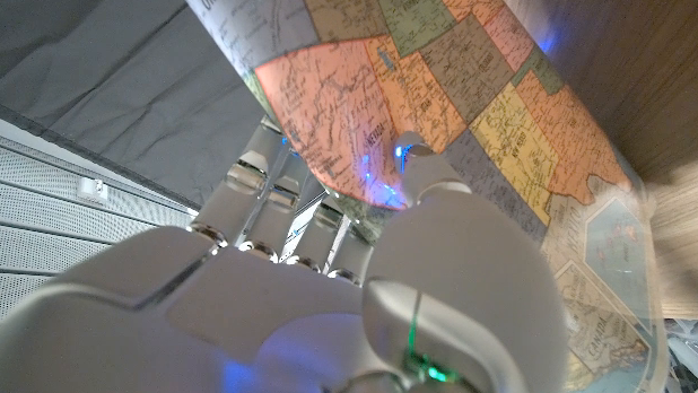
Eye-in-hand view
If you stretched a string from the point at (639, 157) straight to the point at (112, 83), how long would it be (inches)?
roughly 37.0 in
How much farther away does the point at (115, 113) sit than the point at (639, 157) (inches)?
roughly 11.6 in
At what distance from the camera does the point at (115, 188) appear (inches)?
roughly 57.8 in
